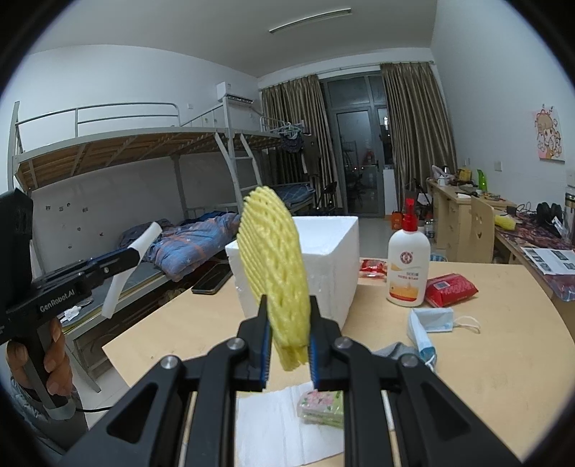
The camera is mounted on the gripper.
The camera is separated from the point at x=439, y=302 by 1.1 ft.
In terms of distance to the camera, between the point at x=345, y=86 and the point at x=204, y=332 the larger belongs to the point at x=345, y=86.
The point at x=369, y=208 lies at roughly 12.3 ft from the camera.
Along the camera's viewing axis, the point at x=420, y=89 is 7.9 ft out.
Of the two, the point at x=153, y=277 and the point at x=427, y=128, the one nearest the camera is the point at x=153, y=277.
distance from the point at x=427, y=128 to the point at x=439, y=302 is roughly 11.7 ft
